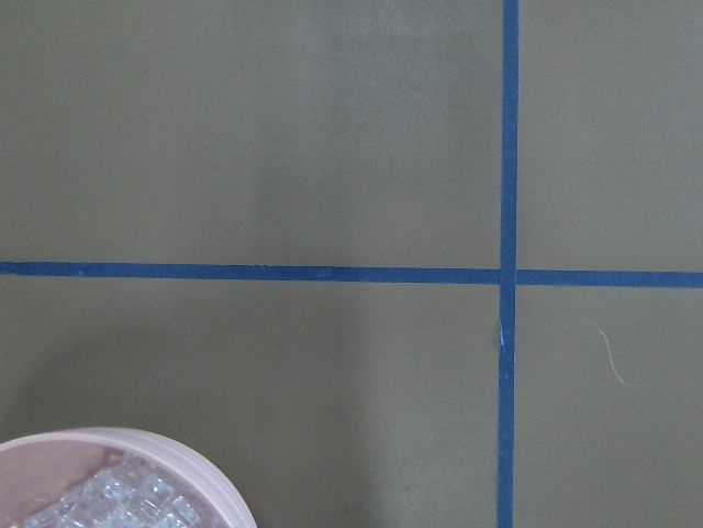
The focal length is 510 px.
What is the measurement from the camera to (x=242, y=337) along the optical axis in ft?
1.124

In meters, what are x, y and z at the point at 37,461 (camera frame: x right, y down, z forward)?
(-0.179, 0.113, 0.288)

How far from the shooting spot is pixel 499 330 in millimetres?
331

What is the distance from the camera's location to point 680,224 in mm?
326

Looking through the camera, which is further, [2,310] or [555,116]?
[2,310]

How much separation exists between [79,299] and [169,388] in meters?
0.088

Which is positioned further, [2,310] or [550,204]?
[2,310]

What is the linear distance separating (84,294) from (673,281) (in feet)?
1.288

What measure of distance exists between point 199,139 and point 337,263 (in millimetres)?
128

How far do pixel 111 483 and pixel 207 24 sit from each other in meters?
0.305

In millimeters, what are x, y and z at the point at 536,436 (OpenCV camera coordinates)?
(119, 112, 328)

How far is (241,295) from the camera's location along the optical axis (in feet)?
1.127

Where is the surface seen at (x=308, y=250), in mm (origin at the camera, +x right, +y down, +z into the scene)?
(-30, -8, 341)

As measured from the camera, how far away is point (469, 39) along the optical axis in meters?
0.338

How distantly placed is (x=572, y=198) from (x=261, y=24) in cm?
23.9

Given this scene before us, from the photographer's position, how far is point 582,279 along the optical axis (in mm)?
329

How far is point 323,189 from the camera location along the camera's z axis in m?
0.342

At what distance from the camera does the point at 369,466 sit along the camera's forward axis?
0.335 meters

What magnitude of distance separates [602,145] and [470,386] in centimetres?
17.9

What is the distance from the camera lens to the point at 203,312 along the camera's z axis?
34.5cm
